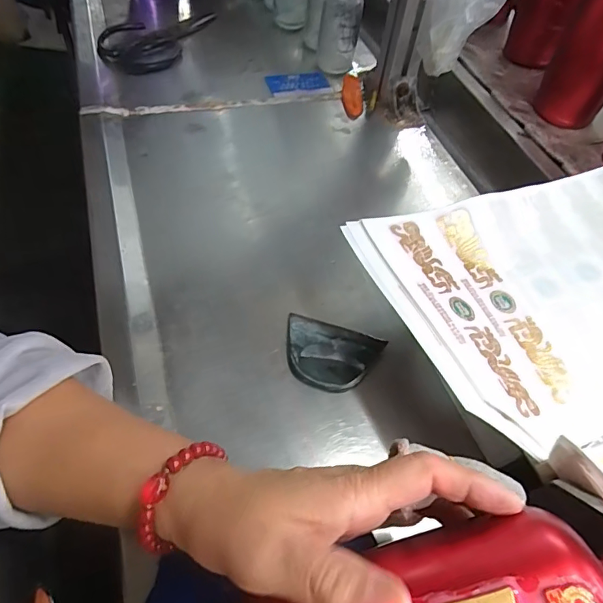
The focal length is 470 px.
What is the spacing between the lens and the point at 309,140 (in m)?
0.56

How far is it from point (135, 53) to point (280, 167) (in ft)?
0.97

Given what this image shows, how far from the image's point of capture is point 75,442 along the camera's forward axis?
23.7 centimetres

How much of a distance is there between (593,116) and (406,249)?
40.8 centimetres

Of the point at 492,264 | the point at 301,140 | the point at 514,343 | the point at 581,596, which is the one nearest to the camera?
the point at 581,596

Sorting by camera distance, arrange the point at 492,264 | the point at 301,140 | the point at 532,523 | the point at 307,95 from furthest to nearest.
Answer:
the point at 307,95
the point at 301,140
the point at 492,264
the point at 532,523

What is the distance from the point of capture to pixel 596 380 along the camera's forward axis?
34.5 centimetres

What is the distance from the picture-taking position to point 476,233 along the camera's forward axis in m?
0.40

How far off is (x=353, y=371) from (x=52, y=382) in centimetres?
21.3

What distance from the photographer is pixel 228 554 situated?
18.5 cm

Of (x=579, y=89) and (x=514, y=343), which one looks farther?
(x=579, y=89)

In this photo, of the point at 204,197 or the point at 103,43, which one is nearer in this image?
the point at 204,197

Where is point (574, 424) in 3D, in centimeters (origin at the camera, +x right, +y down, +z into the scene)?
(18.6, 8.4, 31.8)

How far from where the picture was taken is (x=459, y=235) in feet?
1.29

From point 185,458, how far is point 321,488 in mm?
69

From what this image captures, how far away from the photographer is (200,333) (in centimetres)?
38.7

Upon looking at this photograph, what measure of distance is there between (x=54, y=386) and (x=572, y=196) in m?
0.46

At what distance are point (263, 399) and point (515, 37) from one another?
0.64 meters

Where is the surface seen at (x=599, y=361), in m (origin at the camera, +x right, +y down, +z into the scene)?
(0.227, 0.046, 0.356)

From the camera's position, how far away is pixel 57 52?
188.0 centimetres

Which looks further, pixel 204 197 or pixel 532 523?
pixel 204 197

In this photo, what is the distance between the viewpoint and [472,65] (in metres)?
0.67

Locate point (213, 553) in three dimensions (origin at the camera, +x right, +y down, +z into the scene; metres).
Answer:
(-0.036, 0.102, 0.189)
